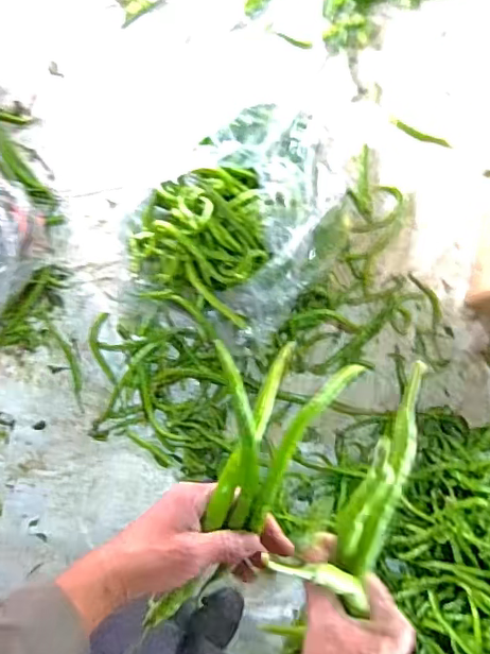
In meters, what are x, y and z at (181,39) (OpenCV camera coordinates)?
(-0.155, -0.662, 1.416)

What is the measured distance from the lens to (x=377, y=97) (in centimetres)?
144.8

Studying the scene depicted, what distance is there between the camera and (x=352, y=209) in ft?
4.538

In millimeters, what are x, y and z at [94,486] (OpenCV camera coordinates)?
(-341, 360, 1285)

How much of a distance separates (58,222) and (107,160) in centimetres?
18.6

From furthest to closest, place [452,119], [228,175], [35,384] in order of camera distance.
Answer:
[452,119] > [35,384] > [228,175]

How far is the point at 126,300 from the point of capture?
4.301ft

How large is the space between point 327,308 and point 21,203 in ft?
2.286

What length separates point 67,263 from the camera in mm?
1353

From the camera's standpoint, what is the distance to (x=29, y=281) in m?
1.260

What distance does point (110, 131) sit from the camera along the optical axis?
1404mm

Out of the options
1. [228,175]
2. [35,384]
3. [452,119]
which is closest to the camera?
[228,175]

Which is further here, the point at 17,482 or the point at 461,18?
the point at 461,18

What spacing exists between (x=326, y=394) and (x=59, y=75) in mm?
1268

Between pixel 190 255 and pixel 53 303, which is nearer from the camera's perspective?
pixel 190 255

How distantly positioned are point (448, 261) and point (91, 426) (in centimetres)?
87.2

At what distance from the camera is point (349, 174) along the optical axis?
138.5 centimetres

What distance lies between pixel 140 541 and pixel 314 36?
51.38 inches

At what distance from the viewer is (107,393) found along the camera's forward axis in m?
1.299

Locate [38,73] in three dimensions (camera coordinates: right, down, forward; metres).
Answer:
(-0.501, -0.605, 1.416)

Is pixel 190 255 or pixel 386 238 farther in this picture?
pixel 386 238

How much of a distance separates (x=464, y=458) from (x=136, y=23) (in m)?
1.228

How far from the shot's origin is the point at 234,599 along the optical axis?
127.7cm
